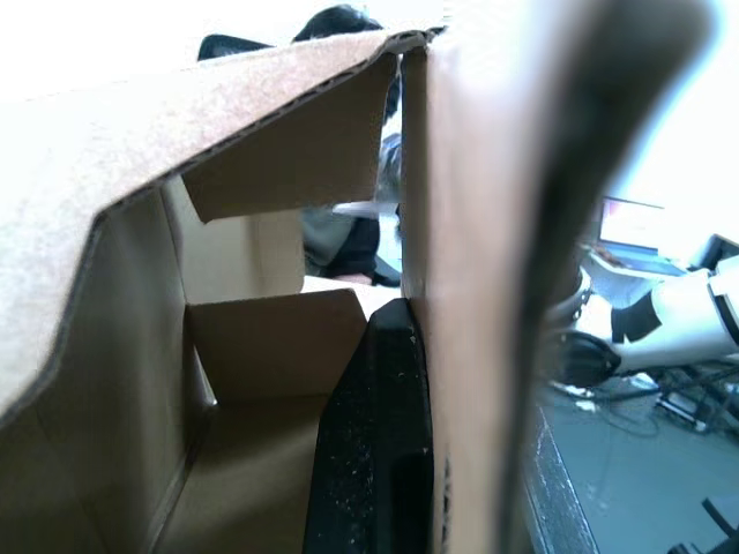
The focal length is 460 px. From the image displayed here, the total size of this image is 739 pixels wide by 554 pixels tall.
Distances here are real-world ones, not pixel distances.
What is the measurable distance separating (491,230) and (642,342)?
357 mm

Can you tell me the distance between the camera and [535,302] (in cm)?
4.2

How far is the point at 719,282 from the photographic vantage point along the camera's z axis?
0.341 meters

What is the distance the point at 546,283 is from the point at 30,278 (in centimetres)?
5.5

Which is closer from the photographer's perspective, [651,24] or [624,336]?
[651,24]

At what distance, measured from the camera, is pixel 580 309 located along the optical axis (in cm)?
36.1

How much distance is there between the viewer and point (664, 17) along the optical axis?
0.213ft

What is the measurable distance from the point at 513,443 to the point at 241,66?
5.3cm

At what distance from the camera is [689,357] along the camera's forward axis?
0.338 m

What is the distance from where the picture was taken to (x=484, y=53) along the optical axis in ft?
0.156

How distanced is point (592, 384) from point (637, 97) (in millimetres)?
338

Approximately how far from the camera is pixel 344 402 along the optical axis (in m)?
0.066

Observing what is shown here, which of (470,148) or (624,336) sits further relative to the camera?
(624,336)

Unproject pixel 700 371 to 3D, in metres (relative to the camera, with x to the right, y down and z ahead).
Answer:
(0.266, 0.076, 0.360)

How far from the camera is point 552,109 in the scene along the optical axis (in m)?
0.042

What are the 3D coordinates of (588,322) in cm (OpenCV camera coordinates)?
(18.0, 3.8, 37.1)

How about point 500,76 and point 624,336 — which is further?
point 624,336

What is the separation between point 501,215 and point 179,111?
1.47 inches

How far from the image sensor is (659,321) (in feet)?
1.123

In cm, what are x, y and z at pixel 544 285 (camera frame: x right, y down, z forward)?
(1.6, 0.1, 4.3)
